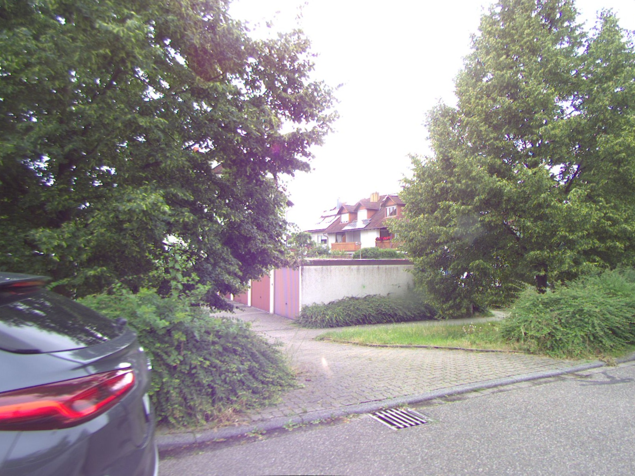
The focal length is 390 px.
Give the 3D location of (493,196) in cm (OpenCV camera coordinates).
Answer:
(453, -104, 1025)

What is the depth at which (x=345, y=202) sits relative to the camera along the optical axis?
185 ft

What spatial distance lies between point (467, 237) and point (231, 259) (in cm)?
748

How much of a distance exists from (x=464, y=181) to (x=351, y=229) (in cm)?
4391

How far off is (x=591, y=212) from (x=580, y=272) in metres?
1.74

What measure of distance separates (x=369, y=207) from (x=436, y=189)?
4147 centimetres

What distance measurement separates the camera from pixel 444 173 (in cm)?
1106

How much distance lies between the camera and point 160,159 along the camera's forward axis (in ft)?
16.6

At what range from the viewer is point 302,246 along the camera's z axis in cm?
4552

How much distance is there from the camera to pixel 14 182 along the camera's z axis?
6659 mm

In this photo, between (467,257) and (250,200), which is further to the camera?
(467,257)

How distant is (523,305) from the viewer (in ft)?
24.3

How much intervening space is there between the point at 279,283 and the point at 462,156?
9.21 m

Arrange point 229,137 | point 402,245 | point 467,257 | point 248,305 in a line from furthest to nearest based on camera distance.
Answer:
point 248,305
point 402,245
point 467,257
point 229,137

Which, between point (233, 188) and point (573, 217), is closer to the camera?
point (233, 188)

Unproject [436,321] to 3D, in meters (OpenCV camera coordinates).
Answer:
(4.39, 2.96, 14.61)

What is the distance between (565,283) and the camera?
27.4 ft

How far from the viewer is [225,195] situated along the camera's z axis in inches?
284

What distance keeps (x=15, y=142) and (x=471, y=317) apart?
49.8 feet

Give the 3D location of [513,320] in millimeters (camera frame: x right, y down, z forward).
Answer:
(3540, 1441, 7169)

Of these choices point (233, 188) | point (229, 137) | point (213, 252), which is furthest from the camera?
point (233, 188)

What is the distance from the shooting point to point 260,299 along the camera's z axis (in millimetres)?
19022

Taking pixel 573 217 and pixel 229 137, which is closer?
pixel 229 137
